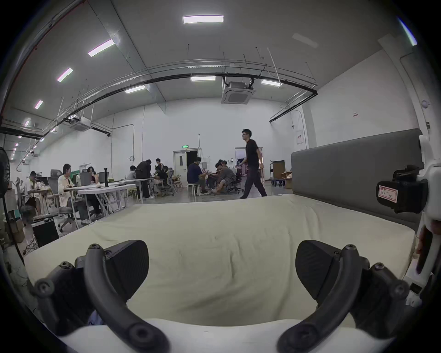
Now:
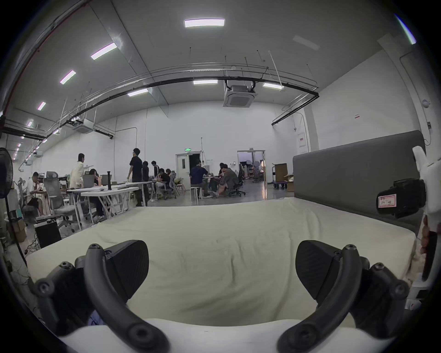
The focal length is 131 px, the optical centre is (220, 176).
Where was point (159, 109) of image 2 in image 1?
[156, 105]
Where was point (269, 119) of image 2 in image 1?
[267, 116]
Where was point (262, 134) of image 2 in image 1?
[260, 131]
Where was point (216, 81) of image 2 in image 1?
[214, 78]
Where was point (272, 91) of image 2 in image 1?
[271, 88]
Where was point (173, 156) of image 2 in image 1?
[170, 153]
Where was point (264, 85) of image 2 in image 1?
[262, 82]
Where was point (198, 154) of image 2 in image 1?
[195, 151]
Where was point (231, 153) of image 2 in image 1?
[229, 150]
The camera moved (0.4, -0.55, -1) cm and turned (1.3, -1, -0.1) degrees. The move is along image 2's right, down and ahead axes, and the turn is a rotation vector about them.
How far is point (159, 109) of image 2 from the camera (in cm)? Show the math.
In image 1: (156, 105)
Lens distortion: too large to triangulate
Depth ~ 687.9 cm
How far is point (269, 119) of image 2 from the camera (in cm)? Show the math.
In image 1: (267, 116)
Lens distortion: too large to triangulate
Depth ~ 738.8 cm
